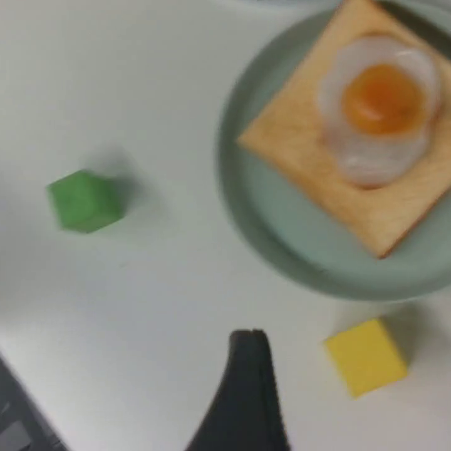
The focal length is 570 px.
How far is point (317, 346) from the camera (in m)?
0.362
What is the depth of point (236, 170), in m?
0.387
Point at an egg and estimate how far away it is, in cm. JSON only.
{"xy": [379, 85], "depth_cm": 32.1}
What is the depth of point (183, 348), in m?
0.398
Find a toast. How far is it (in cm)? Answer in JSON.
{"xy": [382, 212], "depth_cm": 33.4}
